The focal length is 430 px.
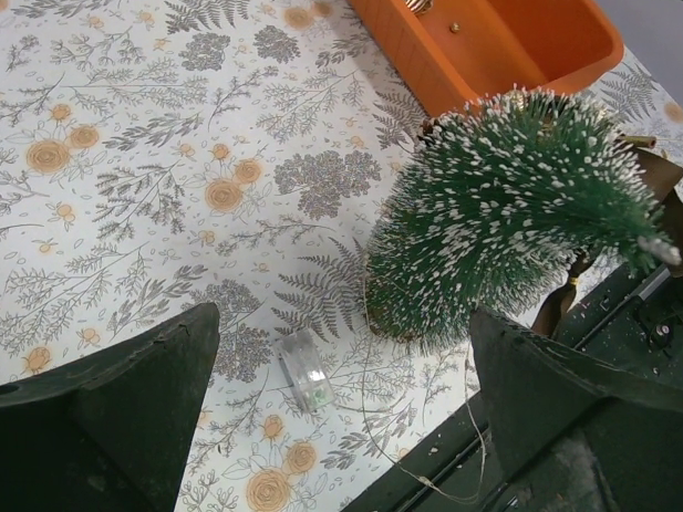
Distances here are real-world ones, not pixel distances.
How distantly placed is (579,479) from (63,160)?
52.3 centimetres

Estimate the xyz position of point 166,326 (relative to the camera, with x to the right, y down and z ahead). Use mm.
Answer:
(-48, 19, 118)

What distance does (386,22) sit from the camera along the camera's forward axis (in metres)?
0.536

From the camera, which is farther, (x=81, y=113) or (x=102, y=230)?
(x=81, y=113)

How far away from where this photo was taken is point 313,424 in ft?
1.379

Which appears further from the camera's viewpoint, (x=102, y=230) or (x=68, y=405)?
(x=102, y=230)

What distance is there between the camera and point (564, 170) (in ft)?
0.551

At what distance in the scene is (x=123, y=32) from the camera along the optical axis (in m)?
0.521

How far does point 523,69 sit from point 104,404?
0.715 meters

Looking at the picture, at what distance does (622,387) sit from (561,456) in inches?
0.74

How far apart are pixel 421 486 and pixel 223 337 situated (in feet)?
0.808

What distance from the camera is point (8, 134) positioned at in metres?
0.450

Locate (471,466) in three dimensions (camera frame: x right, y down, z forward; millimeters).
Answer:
(134, 218, 440)

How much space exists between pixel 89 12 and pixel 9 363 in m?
0.412

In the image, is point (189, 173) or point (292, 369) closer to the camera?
point (292, 369)

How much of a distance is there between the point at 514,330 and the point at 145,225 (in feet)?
1.383

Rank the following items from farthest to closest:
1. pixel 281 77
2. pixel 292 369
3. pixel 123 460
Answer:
pixel 281 77, pixel 292 369, pixel 123 460

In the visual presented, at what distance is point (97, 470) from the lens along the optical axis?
0.256 ft

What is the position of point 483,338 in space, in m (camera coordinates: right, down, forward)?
(0.044, 0.026, 0.133)

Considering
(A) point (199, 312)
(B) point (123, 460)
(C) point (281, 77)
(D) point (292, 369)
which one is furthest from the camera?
(C) point (281, 77)

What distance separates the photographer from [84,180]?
0.452m

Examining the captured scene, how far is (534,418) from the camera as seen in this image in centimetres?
9.7

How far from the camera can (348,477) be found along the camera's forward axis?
1.347ft
